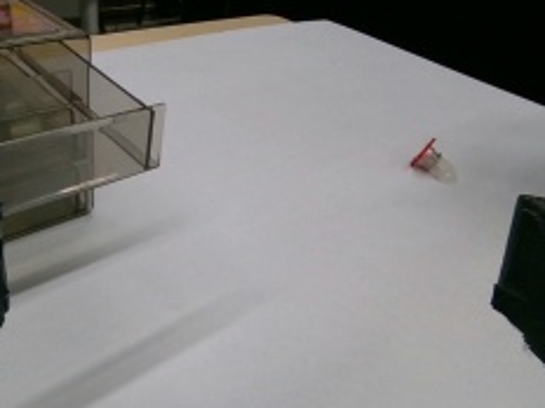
camera distance: the point at [503, 209] less than the point at [280, 294]? Reply YES or NO.
=> NO
If I'm looking through this camera, how far away is the point at [426, 141]?
=> About 45.0 centimetres.
Depth estimate for the point at [196, 127], please.
=> Approximately 39.8 centimetres.
Could you estimate how far the point at [64, 345] is from the camera?
=> 21.4 centimetres from the camera.
Which is closer to the camera if you compare the point at [97, 212] and the point at [525, 120]?
=> It's the point at [97, 212].
What's the spatial distance between the point at [280, 294] and the point at [196, 127]?
=> Looks like 18.1 centimetres.
Judging from the image, how far is the point at [426, 141] from the point at [503, 209]?
=> About 9.7 centimetres, straight-line.
